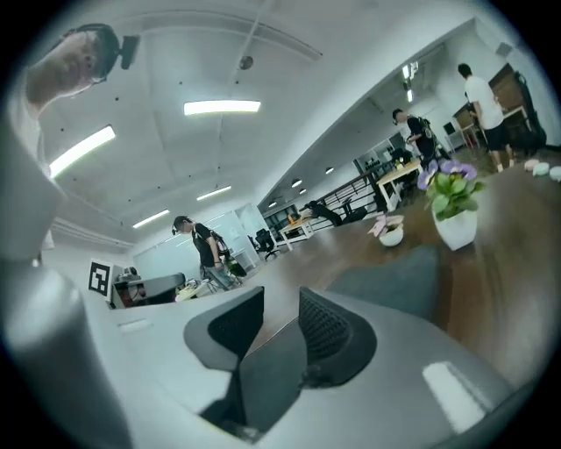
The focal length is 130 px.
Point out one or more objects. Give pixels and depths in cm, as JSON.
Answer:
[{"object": "mat", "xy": [394, 281], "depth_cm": 19.5}]

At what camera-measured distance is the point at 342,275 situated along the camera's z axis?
32.2 centimetres

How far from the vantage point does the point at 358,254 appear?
368 mm

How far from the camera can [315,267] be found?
0.458m

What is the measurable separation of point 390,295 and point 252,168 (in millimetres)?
5157

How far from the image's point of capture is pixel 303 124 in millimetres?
2464

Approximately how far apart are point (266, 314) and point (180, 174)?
15.200ft

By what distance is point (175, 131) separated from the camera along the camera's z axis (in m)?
2.018

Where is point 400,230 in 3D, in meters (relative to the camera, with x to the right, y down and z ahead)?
(0.294, 0.022, 0.269)

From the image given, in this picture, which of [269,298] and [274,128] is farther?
[274,128]

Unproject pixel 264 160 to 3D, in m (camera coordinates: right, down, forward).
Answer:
(-0.619, -1.947, 4.004)

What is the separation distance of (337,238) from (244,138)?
12.697ft

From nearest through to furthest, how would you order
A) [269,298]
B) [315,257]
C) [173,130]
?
[269,298] < [315,257] < [173,130]

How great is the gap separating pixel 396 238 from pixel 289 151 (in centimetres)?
338.1

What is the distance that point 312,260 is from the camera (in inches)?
21.36

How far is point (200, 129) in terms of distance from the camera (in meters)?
2.327

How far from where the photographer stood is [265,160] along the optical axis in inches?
156.16

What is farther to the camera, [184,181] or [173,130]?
[184,181]
